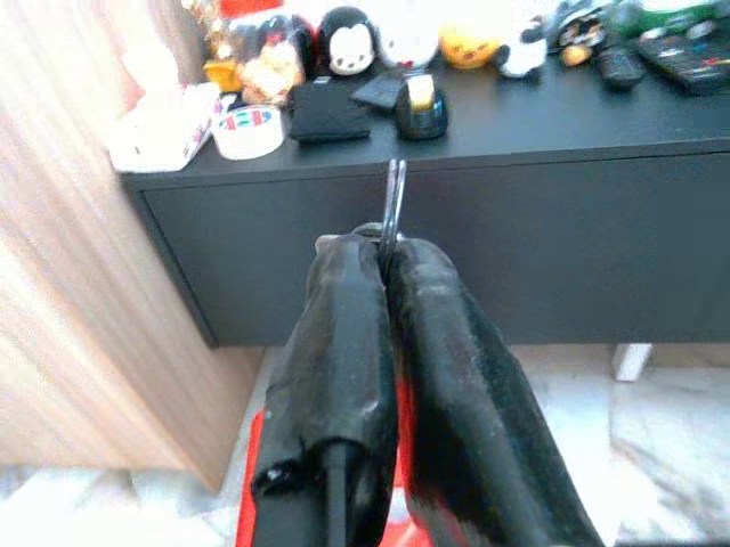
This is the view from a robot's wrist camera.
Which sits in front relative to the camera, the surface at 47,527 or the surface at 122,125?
the surface at 122,125

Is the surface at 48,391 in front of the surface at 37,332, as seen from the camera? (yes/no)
no

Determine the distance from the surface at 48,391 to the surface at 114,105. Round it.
about 39 centimeters

